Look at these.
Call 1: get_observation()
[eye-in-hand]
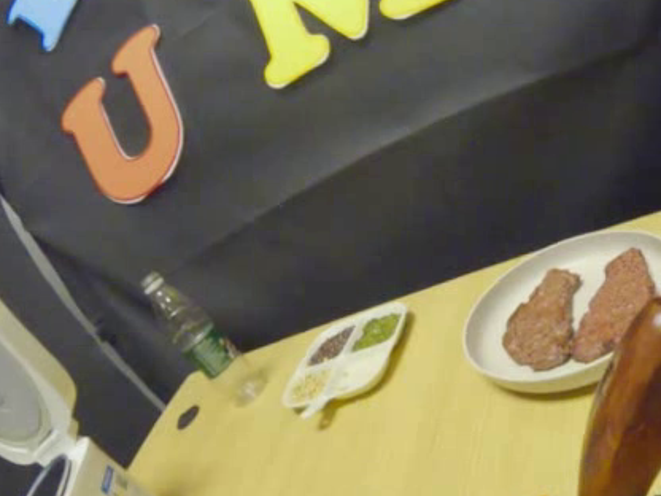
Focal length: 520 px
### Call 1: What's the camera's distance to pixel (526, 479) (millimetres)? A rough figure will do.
275 mm

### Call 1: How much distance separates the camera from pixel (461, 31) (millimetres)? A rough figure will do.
600 mm

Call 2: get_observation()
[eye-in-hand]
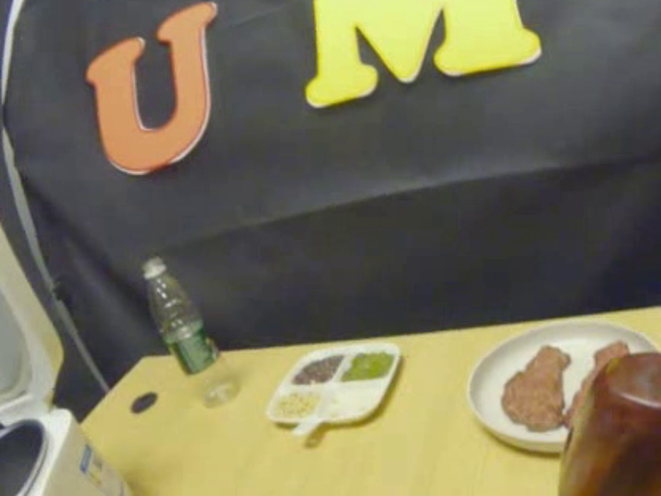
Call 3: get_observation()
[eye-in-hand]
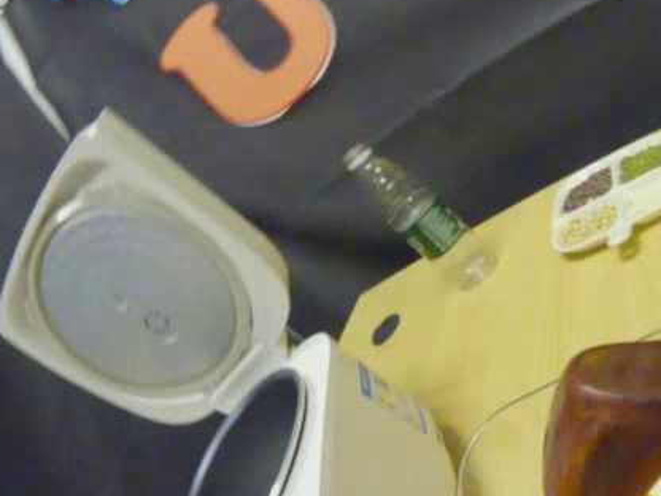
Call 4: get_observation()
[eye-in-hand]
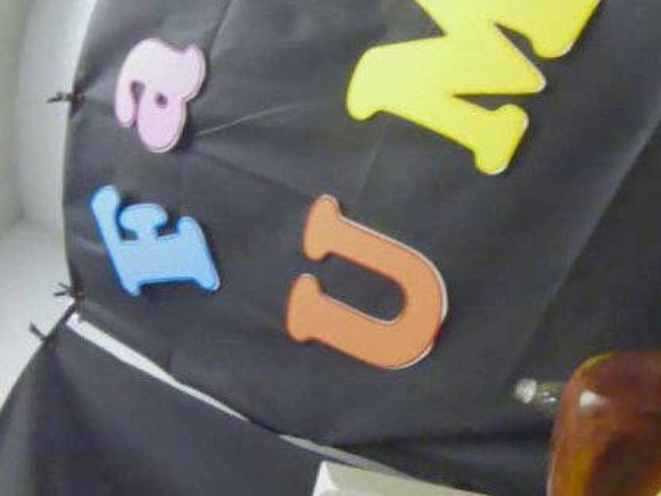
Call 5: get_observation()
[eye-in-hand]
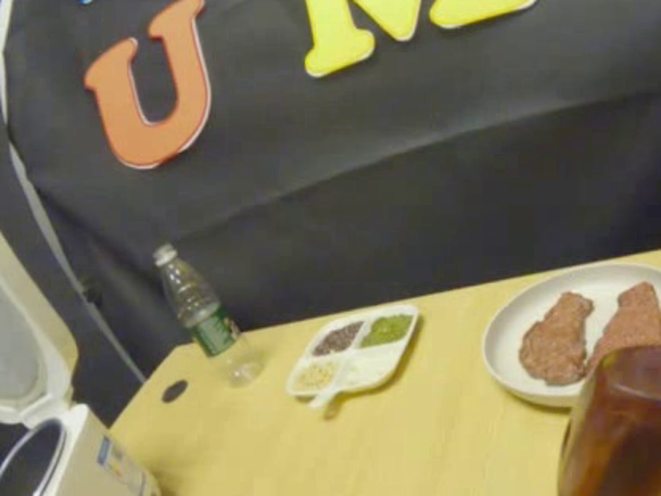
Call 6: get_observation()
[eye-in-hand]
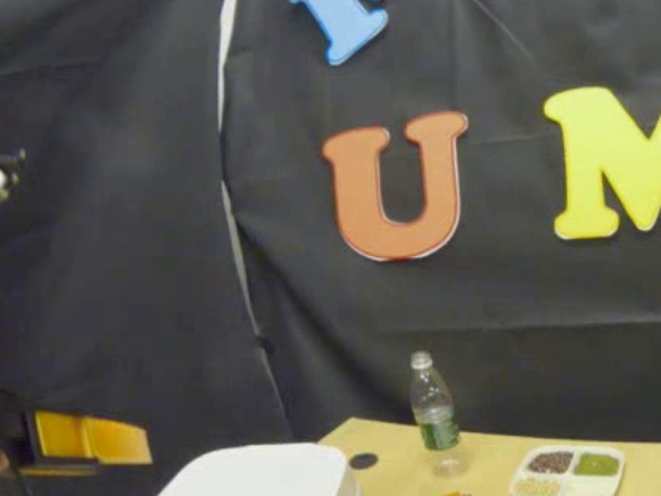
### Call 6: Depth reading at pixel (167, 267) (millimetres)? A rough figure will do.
1250 mm

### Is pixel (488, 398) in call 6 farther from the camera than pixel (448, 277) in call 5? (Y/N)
Y

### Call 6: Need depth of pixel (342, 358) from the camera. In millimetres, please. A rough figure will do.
1106 mm

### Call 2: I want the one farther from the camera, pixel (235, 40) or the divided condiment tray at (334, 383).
pixel (235, 40)

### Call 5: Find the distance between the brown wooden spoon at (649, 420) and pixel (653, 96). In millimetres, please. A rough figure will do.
641 mm

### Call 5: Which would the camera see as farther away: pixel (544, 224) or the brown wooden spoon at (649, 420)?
pixel (544, 224)

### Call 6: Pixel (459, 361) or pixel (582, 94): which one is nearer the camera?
pixel (582, 94)

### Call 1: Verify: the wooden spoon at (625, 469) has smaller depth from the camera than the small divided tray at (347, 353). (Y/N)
Y

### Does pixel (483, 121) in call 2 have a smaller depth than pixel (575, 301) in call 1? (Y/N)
N

